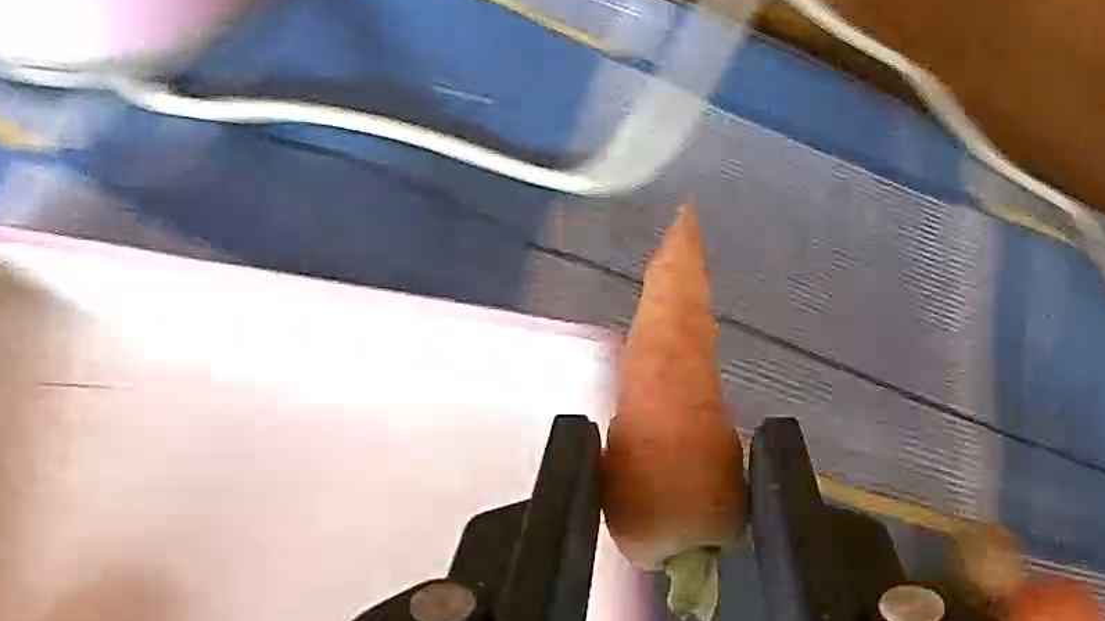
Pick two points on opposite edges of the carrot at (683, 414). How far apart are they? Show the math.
Actual size: about 1.6 cm
Edge pixels: (610, 426), (724, 408)
Size in pixels = sqrt((724 - 610)^2 + (426 - 408)^2) = 115 px
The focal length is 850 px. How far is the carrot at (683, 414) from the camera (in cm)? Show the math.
Distance = focal length * actual size / size in pixels = 850 * 1.6 / 115 = 11.8 cm
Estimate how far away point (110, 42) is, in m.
0.227
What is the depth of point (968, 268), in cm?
34.8
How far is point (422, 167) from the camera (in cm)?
26.9
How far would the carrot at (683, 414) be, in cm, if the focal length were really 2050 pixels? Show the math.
Distance = focal length * actual size / size in pixels = 2050 * 1.6 / 115 = 28.5 cm
